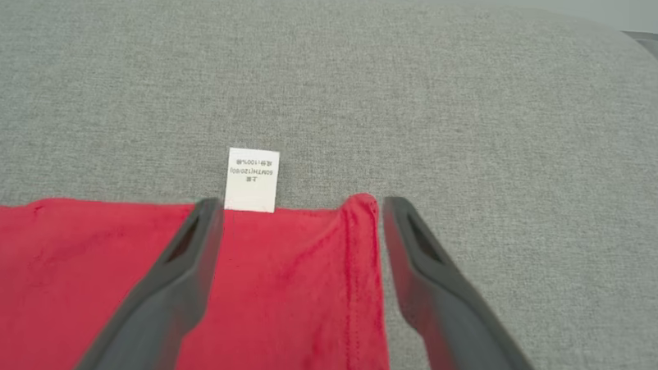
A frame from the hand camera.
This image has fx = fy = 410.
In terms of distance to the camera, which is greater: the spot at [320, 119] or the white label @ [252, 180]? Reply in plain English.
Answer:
When the spot at [320, 119] and the white label @ [252, 180] are compared by camera distance, the farther is the spot at [320, 119].
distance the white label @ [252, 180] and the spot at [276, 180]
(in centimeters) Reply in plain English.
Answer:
Measured point to point, the white label @ [252, 180] and the spot at [276, 180] are 1.9 cm apart.
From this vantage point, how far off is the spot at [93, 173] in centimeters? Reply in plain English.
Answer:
The scene depth at the spot at [93, 173] is 20.7 cm.
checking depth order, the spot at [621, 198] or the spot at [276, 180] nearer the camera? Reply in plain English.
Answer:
When the spot at [621, 198] and the spot at [276, 180] are compared by distance to the camera, the closer is the spot at [276, 180].
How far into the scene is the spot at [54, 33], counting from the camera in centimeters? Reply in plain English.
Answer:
From the viewpoint of this photo, the spot at [54, 33] is 24.6 cm away.
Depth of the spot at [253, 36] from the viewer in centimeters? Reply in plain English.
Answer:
The distance from the camera to the spot at [253, 36] is 27.0 cm.
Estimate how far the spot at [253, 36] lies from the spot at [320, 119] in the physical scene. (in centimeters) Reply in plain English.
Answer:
The straight-line distance between the spot at [320, 119] and the spot at [253, 36] is 8.0 cm.
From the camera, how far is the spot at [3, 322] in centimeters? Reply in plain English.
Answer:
The distance between the camera and the spot at [3, 322] comes out to 17.2 cm.
